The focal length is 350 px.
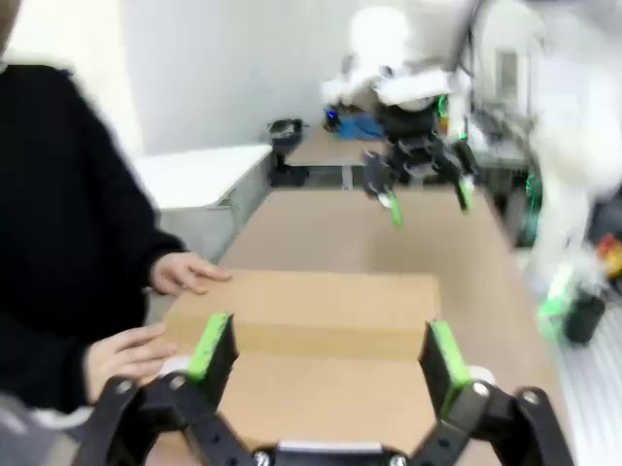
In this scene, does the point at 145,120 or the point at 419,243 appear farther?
the point at 145,120

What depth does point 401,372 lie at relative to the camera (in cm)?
32.1

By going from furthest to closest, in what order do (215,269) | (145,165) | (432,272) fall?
1. (145,165)
2. (432,272)
3. (215,269)

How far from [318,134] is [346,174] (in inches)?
18.64

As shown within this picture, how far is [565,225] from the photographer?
572 millimetres

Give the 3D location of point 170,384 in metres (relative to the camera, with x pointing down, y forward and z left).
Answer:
(0.046, 0.097, 0.044)

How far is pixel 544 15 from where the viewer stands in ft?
5.816

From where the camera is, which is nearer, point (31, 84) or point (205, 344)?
point (205, 344)

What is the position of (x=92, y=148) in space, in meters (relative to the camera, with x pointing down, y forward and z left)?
(-0.157, 0.522, 0.382)

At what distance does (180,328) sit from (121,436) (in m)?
0.364

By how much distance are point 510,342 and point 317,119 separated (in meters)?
3.100

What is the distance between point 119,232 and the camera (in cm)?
55.6

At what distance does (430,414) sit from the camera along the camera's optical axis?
0.275 metres

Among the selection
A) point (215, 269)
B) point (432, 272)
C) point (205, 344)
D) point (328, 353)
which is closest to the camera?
point (205, 344)

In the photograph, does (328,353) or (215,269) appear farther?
(215,269)

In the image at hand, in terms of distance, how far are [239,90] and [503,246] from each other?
2657mm

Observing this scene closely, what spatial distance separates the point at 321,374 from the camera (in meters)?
0.332

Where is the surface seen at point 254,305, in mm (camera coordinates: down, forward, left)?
(85, 436, 72)

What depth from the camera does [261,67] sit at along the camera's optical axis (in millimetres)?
3052

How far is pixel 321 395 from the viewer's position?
310 mm

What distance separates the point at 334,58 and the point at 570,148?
9.271 ft

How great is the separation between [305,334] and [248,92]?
294.3 cm

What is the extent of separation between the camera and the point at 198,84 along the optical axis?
2.235 m
